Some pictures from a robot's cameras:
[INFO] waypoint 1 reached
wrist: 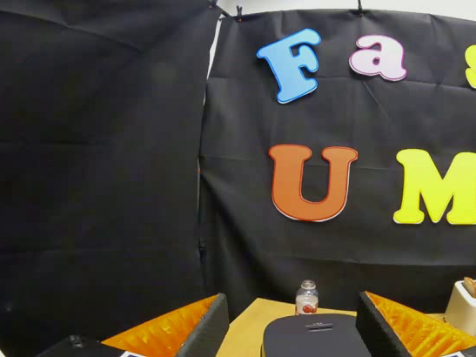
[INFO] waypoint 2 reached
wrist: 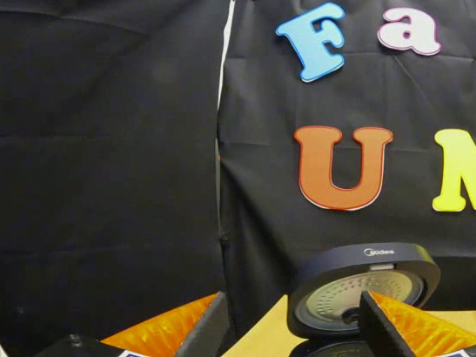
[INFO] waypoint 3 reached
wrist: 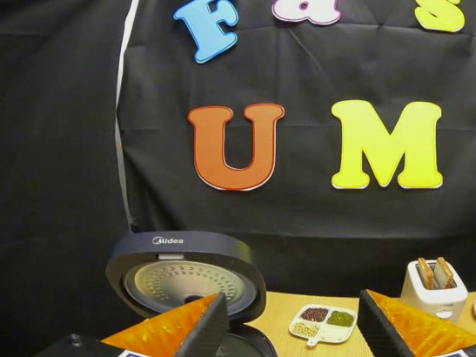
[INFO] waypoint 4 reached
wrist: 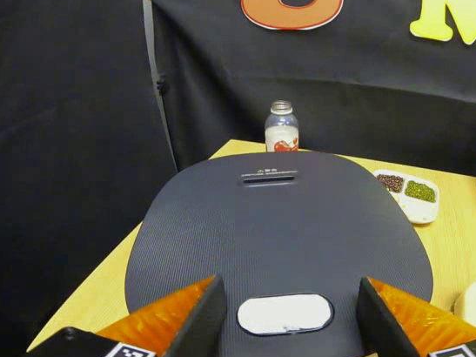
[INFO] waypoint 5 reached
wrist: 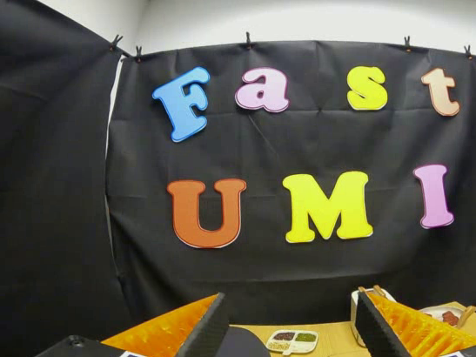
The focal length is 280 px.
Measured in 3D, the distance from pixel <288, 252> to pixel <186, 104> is 82 cm.
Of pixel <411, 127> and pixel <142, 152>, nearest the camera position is pixel <411, 127>.
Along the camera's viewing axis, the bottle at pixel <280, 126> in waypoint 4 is 47 cm out.
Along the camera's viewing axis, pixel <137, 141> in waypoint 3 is 96 cm out.
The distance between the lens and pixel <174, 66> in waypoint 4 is 79 cm.
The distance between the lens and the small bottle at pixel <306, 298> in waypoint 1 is 65 cm.
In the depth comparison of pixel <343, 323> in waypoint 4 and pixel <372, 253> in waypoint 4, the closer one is pixel <343, 323> in waypoint 4.
